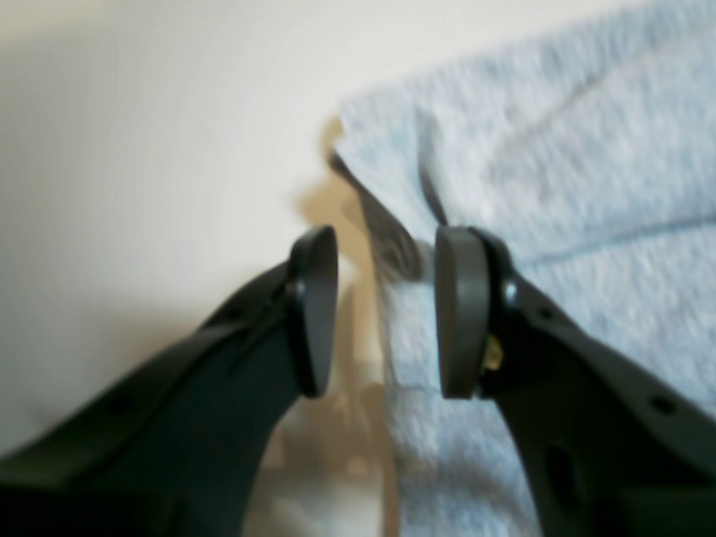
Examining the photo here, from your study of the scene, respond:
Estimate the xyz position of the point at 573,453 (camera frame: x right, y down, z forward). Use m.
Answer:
(0.038, 0.032, 0.067)

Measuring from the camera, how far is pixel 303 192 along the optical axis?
19.3 centimetres

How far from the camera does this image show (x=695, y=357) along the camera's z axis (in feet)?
0.40

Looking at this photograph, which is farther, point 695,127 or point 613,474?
point 695,127

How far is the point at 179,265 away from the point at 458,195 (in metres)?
0.17

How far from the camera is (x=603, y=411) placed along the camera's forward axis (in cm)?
6.0

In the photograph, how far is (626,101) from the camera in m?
0.11

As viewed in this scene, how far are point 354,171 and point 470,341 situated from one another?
67 mm

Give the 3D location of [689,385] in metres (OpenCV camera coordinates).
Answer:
(0.110, 0.039, 0.123)

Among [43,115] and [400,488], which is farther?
[43,115]

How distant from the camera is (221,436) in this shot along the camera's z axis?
7.4 cm

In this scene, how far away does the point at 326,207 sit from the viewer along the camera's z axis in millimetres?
187

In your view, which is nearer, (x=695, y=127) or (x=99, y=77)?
(x=695, y=127)

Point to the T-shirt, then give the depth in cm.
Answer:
[656, 186], 11.0 cm

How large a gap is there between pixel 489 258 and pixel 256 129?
0.502ft

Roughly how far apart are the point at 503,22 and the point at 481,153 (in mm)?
62

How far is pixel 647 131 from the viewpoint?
0.11 meters

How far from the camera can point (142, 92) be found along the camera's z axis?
240 mm
